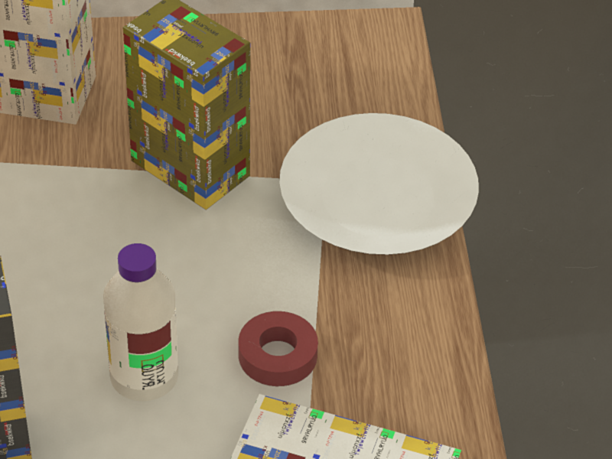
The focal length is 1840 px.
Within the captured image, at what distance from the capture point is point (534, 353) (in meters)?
2.454

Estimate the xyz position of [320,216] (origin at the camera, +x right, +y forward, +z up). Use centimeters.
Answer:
(1.3, 166.1, 1.1)

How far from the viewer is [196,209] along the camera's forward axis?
5.499ft

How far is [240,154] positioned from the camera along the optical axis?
1672mm

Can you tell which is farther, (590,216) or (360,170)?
(590,216)

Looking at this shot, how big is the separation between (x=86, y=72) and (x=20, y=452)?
448mm

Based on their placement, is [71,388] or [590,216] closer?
[71,388]

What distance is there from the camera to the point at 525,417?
2380 millimetres

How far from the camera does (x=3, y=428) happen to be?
1.422 metres

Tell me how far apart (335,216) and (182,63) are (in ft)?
0.691

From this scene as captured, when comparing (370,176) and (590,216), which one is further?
(590,216)

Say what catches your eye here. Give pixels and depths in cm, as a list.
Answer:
- bottle (141, 326): 145.3 cm

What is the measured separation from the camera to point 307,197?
65.92 inches

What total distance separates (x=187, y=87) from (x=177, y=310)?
0.631ft

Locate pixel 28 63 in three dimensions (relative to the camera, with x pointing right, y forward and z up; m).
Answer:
(-0.257, 1.704, 0.153)

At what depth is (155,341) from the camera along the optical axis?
4.829ft

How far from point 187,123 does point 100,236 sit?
13.2 cm

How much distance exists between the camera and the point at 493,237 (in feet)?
8.529
